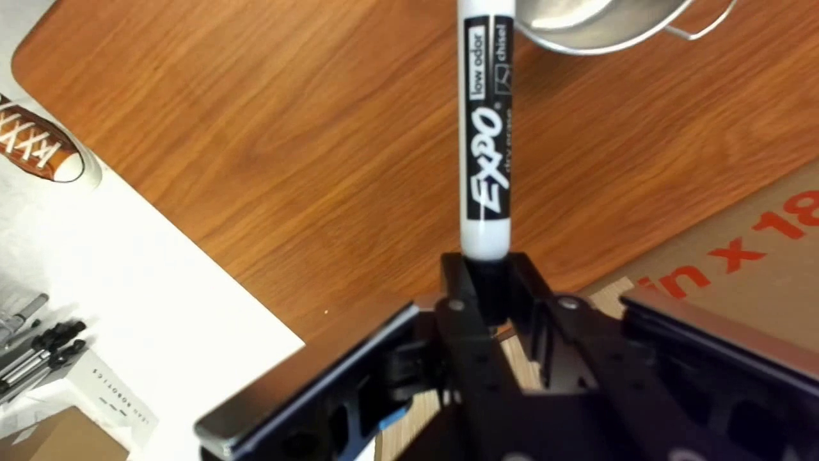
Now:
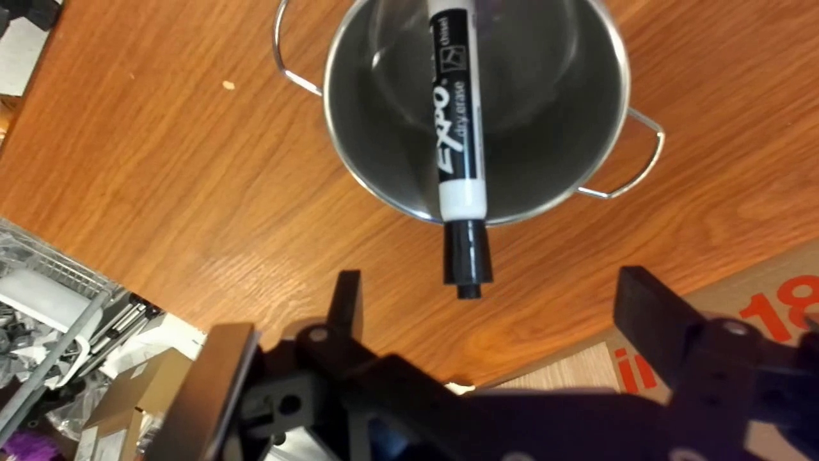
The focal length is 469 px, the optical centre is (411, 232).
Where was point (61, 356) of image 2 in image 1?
out of view
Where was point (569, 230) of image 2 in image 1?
[611, 142]
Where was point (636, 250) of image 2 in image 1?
[665, 168]
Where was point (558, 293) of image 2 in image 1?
[591, 216]
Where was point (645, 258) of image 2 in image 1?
[671, 178]
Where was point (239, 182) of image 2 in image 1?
[310, 65]
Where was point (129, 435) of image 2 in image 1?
out of view
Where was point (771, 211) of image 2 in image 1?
[777, 131]
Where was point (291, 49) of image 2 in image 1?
out of view
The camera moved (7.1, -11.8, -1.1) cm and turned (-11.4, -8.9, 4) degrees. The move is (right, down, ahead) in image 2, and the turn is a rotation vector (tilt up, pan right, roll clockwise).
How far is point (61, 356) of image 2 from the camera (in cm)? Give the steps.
In image 1: out of view, so can't triangulate
Depth by eye ≈ 132.1 cm
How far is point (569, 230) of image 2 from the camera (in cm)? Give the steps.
In image 1: (611, 142)
Lens distortion: small
Without the rotation = (611, 142) rotated by (11.4, 8.9, -4) degrees = (710, 8)
Disparity in y = 8 − 230 = -222 px
Pixels from centre = 8 − 232 = -224 px
Depth = (focal length × move down − pixels from centre × move ahead) ÷ disparity = (469 × (-11.8) − (-224) × (-1.1)) ÷ (-222) = (-5534.2 − 246.4) ÷ (-222) = -5780.6 ÷ (-222) = 26.0 cm
